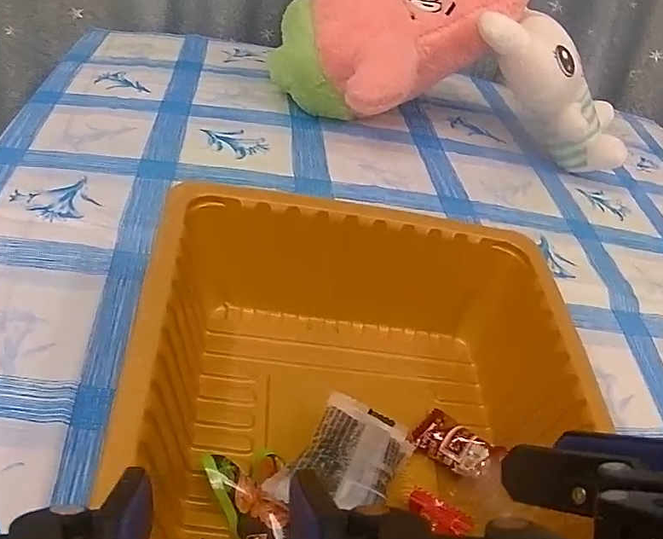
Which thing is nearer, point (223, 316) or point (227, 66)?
point (223, 316)

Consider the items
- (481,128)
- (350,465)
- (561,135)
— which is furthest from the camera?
(481,128)

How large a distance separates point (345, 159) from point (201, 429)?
11.38 inches

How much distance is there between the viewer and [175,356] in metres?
0.267

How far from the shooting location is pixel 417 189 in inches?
19.87

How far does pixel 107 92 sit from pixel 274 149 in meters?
0.174

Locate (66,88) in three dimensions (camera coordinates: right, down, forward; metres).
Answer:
(-0.240, -0.174, 0.541)

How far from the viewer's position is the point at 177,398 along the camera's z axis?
0.264 metres

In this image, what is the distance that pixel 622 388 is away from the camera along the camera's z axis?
0.378 meters

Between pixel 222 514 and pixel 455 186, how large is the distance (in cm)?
35.2

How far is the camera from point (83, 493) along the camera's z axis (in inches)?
9.78

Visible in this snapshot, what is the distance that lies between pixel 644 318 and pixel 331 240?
26.1 cm

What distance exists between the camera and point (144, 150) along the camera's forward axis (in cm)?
47.3

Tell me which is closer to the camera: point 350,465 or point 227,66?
point 350,465

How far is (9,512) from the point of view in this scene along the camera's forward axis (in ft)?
0.755

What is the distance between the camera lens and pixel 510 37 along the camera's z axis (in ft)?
1.684

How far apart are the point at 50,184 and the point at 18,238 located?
6.3 centimetres

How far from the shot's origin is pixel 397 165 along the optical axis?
0.529 metres

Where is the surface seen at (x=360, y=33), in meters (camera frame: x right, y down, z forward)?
(0.029, -0.197, 0.510)

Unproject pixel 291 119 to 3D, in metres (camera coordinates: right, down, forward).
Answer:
(-0.033, -0.134, 0.560)

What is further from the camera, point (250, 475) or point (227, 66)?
point (227, 66)

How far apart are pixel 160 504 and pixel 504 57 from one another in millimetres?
475

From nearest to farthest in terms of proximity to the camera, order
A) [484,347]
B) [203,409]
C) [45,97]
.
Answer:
[203,409] < [484,347] < [45,97]
